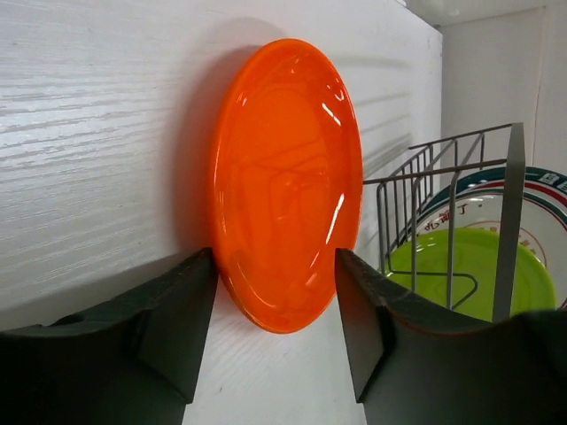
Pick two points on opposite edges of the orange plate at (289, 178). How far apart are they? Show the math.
Real span ≈ 14.0 cm
Edges: (284, 39), (284, 333)
Apparent span = 333 − 39 = 294 px
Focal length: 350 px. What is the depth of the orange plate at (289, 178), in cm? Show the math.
Depth = focal length × real span / apparent span = 350 × 14.0 / 294 = 16.7 cm
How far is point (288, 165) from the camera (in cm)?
18.1
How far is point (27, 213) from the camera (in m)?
0.090
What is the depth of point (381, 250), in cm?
28.8
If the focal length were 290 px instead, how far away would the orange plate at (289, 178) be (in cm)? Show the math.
Depth = focal length × real span / apparent span = 290 × 14.0 / 294 = 13.8 cm
